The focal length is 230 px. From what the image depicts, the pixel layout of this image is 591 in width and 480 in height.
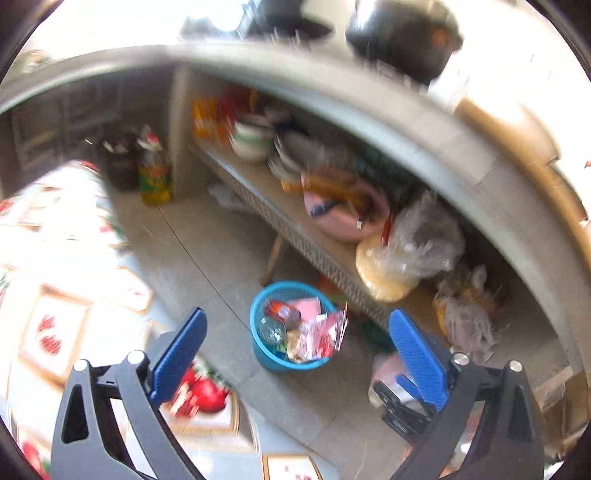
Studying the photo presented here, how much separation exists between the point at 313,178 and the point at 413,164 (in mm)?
296

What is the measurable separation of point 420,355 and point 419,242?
39.0cm

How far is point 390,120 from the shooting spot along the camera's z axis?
0.842ft

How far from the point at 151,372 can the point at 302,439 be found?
707mm

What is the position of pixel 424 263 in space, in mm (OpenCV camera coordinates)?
(267, 31, 415)

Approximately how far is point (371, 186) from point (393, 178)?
83 mm

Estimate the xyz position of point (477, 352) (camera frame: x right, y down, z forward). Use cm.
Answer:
(46.8, 26.8, 40.0)

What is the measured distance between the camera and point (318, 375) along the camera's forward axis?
0.68 m

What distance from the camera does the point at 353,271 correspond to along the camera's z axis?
54.6 cm

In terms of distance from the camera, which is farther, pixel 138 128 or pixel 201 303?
pixel 138 128

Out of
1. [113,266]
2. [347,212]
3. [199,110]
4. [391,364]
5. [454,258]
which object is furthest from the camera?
[199,110]

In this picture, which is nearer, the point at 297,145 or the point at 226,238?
the point at 297,145

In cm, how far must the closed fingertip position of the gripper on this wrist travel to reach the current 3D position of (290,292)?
52.7

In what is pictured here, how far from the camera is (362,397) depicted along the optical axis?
662 millimetres

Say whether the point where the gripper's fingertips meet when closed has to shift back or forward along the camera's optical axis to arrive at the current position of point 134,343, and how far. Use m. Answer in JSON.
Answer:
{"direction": "forward", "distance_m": 0.052}

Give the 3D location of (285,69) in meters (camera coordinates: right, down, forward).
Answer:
(-0.018, -0.324, 0.317)

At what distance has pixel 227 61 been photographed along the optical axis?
38.9cm

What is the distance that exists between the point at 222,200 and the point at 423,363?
1.12 m

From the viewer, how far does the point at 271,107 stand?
3.152ft

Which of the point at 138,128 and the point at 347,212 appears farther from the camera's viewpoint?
the point at 138,128

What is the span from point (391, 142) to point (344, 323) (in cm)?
43.4

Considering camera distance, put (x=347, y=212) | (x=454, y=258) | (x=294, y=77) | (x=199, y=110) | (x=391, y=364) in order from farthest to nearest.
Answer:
(x=199, y=110) → (x=391, y=364) → (x=347, y=212) → (x=454, y=258) → (x=294, y=77)

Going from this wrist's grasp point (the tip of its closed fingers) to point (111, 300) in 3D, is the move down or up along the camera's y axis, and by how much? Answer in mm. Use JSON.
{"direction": "down", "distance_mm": 27}

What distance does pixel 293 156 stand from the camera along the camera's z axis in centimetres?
59.6

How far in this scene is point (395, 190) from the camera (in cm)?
69.1

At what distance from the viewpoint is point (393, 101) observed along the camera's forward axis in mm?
240

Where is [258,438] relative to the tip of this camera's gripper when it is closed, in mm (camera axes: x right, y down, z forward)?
(-38, 159, 39)
